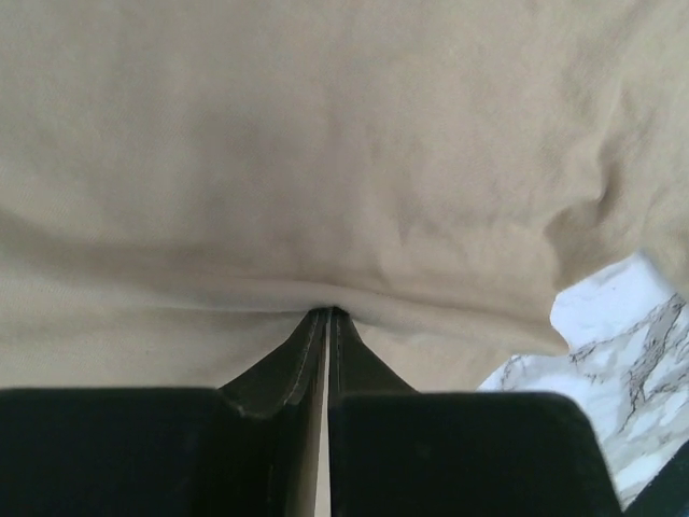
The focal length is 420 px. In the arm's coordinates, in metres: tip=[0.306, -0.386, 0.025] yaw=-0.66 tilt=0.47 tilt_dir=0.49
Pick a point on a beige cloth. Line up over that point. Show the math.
Beige cloth: at (422, 166)
Where the gripper would land: (327, 311)
Offset right in the picture ≈ 0.031 m
Offset up in the picture ≈ 0.051 m
Picture right, in the arm's axes = (cos(yaw), sin(yaw)) = (cos(-0.66), sin(-0.66)) = (0.790, -0.613)
Picture up, in the arm's axes = (-sin(yaw), cos(yaw)) = (0.613, 0.790)
Move = offset right * picture right + offset up * picture up = 0.031 * (0.790, -0.613) + 0.051 * (0.613, 0.790) = (0.056, 0.021) m
Target = tip + move = (0.306, -0.386) + (0.056, 0.021) = (0.362, -0.365) m
Length of the move = sqrt(0.056^2 + 0.021^2) = 0.060 m
Already lined up (within 0.02 m)? 0.060 >= 0.02, so no
